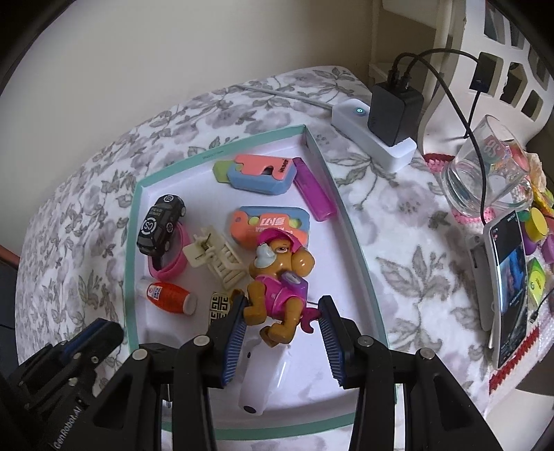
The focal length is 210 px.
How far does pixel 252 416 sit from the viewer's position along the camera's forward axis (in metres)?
0.145

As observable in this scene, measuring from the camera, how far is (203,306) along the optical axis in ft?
0.616

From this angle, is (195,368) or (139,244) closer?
(195,368)

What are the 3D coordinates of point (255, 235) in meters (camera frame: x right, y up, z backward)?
(-0.022, 0.008, -0.182)

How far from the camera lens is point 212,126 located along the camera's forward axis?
287 millimetres

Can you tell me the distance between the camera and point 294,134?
229mm

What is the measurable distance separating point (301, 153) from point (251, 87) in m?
0.213

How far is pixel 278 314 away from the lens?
0.109 metres

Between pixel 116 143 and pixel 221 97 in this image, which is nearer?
pixel 221 97

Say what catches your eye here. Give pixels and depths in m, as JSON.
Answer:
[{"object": "teal-rimmed tray", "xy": [346, 223], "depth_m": 0.180}, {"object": "white earbud case", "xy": [263, 378], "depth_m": 0.120}]

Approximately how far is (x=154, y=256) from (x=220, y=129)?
212 mm

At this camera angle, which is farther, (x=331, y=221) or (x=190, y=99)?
(x=190, y=99)

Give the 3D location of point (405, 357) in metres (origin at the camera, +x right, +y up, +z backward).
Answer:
(0.052, -0.047, -0.069)

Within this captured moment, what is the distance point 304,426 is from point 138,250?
248 mm

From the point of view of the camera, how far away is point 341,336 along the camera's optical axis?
8.2cm

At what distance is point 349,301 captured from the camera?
17.1 centimetres

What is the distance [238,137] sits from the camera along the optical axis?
26.7 cm

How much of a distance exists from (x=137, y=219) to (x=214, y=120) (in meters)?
0.197
